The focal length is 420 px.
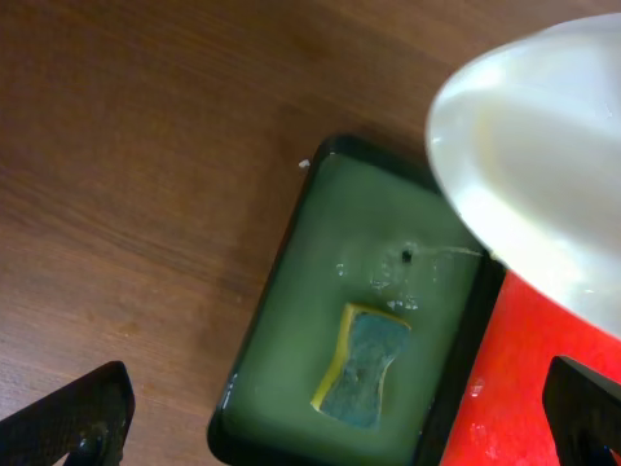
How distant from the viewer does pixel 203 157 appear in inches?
14.23

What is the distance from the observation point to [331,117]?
1.229ft

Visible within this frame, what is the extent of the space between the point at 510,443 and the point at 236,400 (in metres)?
0.257

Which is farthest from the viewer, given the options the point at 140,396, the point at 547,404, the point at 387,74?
the point at 387,74

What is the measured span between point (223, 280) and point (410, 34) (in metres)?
0.281

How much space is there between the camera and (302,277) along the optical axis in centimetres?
36.2

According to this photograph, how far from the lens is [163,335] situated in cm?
35.2

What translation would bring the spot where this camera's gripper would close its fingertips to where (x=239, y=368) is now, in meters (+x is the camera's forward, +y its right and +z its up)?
(0.256, -0.064, -0.078)

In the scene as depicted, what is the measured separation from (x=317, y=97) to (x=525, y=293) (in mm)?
267

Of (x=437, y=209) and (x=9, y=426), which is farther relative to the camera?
(x=437, y=209)

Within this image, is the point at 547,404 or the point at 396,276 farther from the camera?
the point at 396,276

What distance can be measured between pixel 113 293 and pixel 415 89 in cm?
31.6

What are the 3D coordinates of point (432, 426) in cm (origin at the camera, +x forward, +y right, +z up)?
(36.0, 10.8, -17.0)

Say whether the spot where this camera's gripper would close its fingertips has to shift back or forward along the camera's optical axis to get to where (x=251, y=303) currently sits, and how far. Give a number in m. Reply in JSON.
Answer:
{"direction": "forward", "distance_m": 0.266}

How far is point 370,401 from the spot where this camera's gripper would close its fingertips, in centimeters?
27.1

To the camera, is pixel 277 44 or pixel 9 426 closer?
pixel 9 426

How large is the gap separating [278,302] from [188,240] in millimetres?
91

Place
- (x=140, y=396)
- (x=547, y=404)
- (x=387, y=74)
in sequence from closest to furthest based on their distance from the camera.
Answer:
1. (x=547, y=404)
2. (x=140, y=396)
3. (x=387, y=74)

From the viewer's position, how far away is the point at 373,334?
34.2 centimetres

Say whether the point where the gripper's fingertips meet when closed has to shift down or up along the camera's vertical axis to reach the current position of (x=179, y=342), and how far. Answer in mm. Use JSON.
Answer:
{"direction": "down", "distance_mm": 56}

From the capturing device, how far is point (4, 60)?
0.348m

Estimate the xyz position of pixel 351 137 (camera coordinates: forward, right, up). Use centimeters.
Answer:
(36.0, 3.6, 8.2)

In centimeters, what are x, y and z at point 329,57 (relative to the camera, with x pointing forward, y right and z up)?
(37.6, 1.7, 15.7)

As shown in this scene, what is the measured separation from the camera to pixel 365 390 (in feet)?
1.114

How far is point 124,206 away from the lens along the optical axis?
353 millimetres

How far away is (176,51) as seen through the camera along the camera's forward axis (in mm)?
363

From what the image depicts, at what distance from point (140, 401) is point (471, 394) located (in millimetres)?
287
